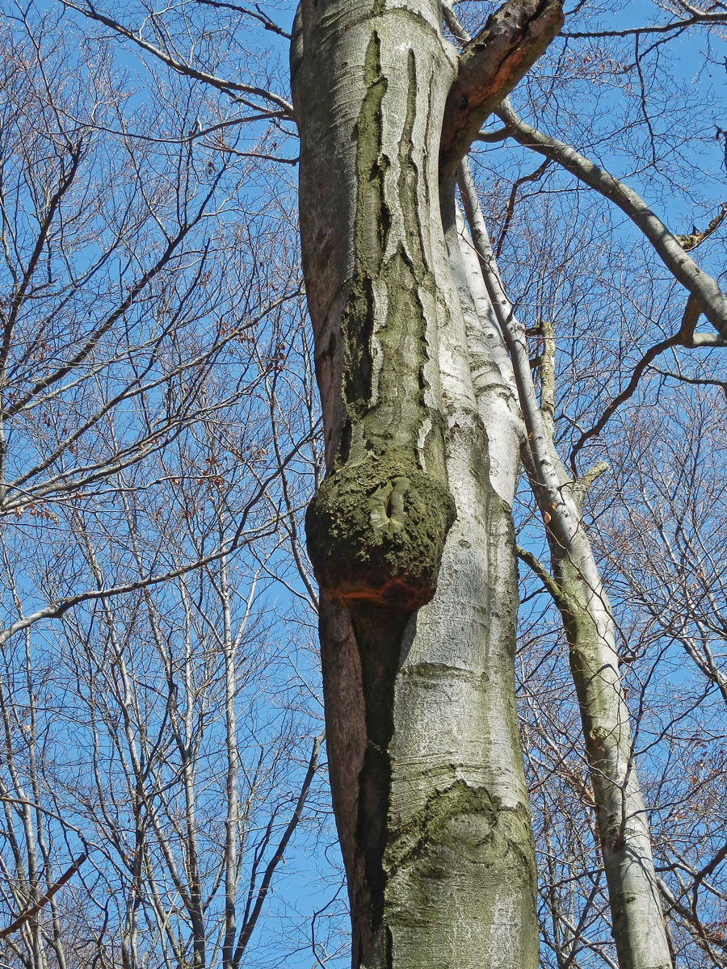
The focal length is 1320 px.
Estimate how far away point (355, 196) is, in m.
3.63
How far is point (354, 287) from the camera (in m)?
3.51
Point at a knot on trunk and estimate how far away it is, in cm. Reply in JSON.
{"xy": [379, 533], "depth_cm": 310.3}
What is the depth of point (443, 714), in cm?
309.2
